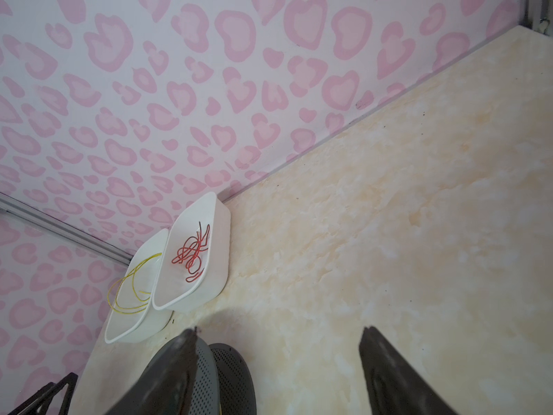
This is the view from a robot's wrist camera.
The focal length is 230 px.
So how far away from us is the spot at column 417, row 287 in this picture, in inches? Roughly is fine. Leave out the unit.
10

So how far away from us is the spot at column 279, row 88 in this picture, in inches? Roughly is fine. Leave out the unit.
18

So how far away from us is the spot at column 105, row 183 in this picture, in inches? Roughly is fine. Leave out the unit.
25

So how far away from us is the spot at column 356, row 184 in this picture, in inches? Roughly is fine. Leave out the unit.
15

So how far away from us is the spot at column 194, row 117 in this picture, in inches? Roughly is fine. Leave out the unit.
20

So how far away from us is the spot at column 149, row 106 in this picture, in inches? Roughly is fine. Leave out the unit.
19

